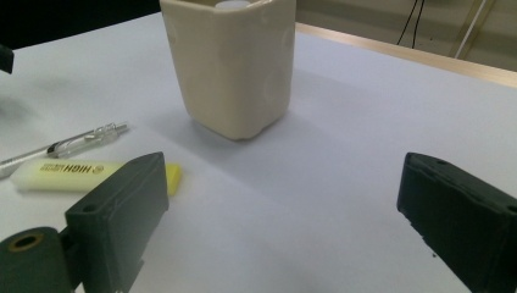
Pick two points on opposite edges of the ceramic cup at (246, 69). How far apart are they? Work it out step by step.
Real span ≈ 9.4 cm
Edges: (176, 69), (292, 69)
Span in the image = 292 - 176 = 116 px
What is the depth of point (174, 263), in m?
0.152
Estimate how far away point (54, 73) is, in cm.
34.3
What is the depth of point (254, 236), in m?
0.163
